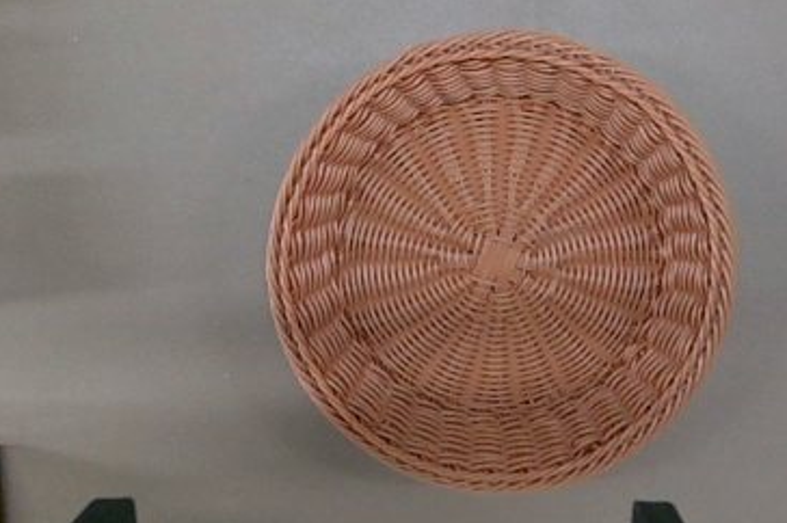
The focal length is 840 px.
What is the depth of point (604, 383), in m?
0.569
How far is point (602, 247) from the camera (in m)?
0.565
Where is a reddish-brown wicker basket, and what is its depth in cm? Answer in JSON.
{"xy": [502, 253], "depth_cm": 56.7}
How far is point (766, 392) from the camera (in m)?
0.588
